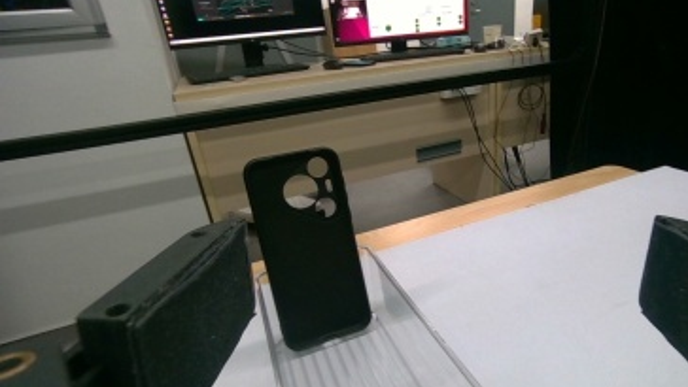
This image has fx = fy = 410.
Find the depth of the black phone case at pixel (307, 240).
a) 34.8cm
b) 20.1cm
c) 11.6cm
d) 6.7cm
a
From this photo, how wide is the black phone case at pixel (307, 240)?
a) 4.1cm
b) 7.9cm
b
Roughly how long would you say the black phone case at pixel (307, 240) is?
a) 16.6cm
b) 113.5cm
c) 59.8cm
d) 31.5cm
a
